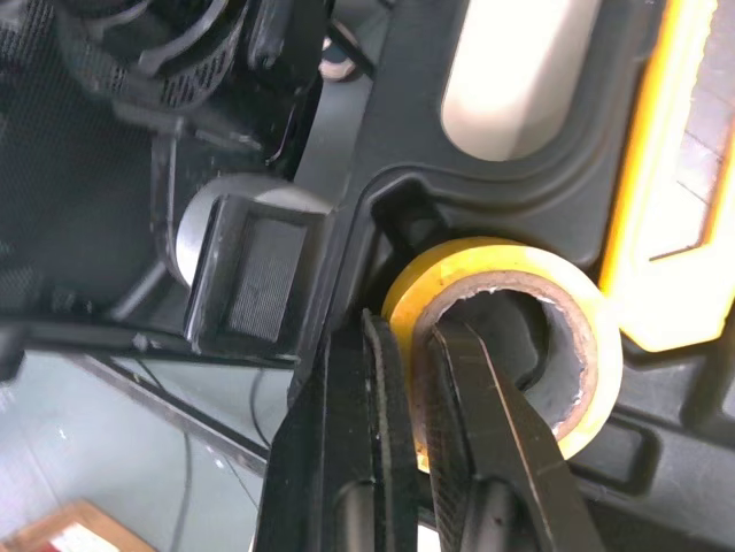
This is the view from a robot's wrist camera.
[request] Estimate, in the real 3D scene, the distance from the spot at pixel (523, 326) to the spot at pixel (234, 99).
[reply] 8 in
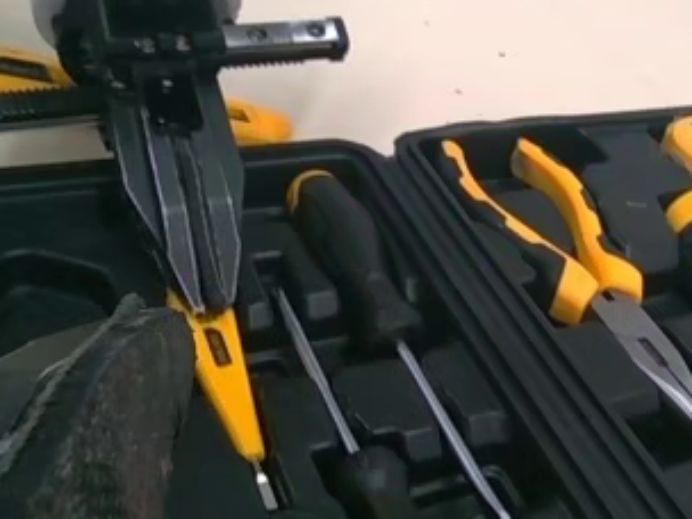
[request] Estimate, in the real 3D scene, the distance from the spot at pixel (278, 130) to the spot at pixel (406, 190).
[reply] 3 in
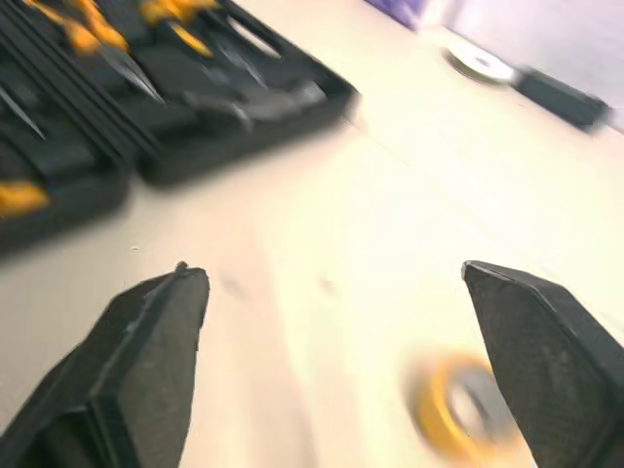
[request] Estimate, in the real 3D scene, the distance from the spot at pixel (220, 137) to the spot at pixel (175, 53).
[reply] 4 in
